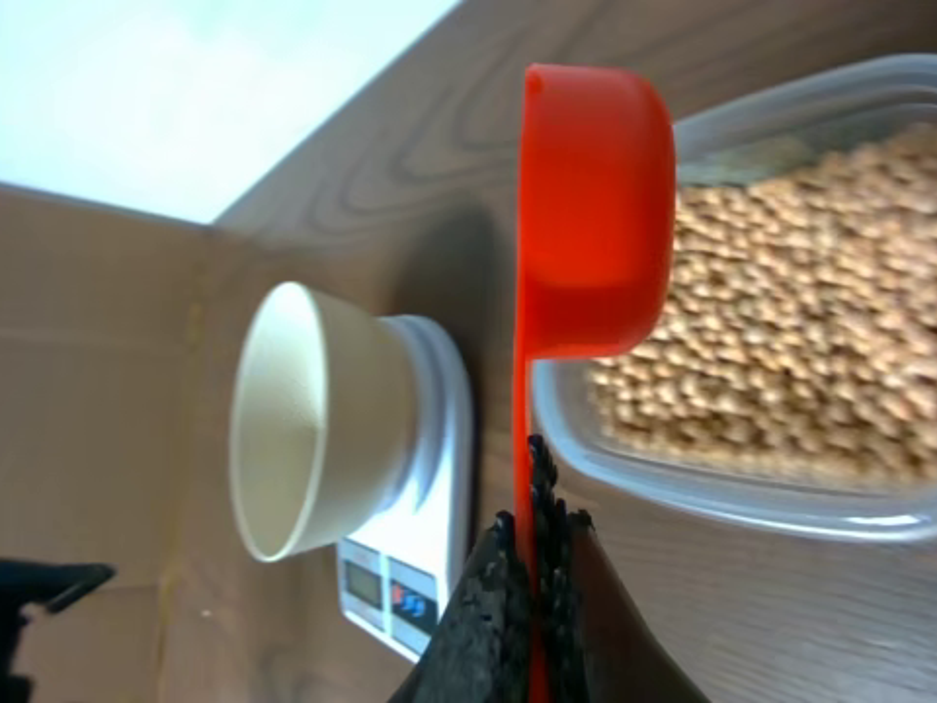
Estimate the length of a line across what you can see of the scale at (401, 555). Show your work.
True span: about 21.3 cm
Edges: (384, 641), (445, 334)
Span in pixels = sqrt((445 - 384)^2 + (641 - 334)^2) = 313 px
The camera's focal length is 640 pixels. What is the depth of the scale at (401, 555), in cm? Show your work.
Depth = focal length * true span / span in pixels = 640 * 21.3 / 313 = 43.6 cm
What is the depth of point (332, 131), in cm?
65.6
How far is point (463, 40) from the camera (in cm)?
46.0
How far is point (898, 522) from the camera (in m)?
0.143
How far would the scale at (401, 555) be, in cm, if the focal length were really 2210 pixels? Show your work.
Depth = focal length * true span / span in pixels = 2210 * 21.3 / 313 = 150.4 cm
